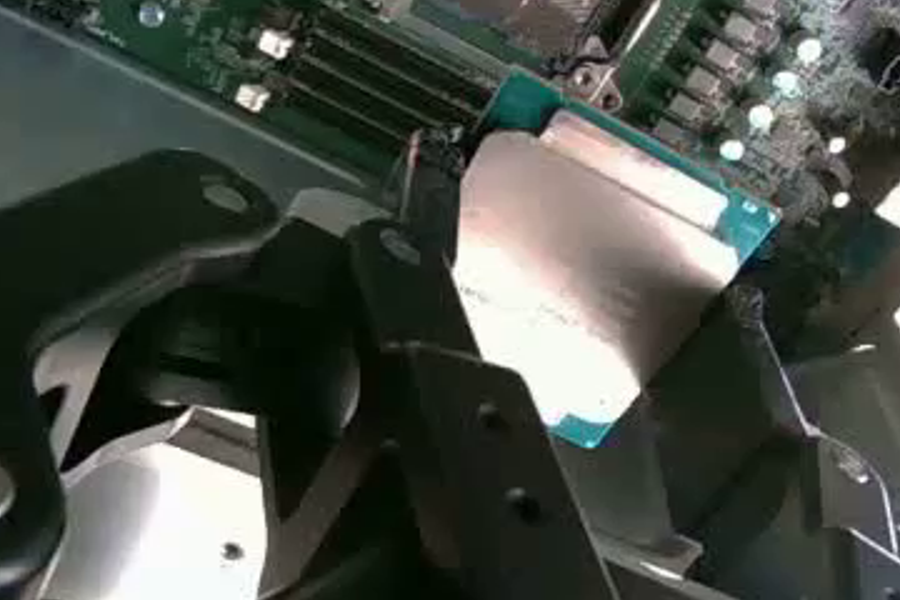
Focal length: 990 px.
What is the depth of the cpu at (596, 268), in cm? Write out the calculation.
Physical span ≈ 4.4 cm
Edge pixels: (469, 164), (684, 339)
Span in the image = √((684 - 469)² + (339 - 164)²) = 277 px
Depth = focal length · physical span / span in the image = 990 · 4.4 / 277 = 15.7 cm
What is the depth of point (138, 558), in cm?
42.2
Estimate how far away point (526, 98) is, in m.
0.153
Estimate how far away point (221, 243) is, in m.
0.099
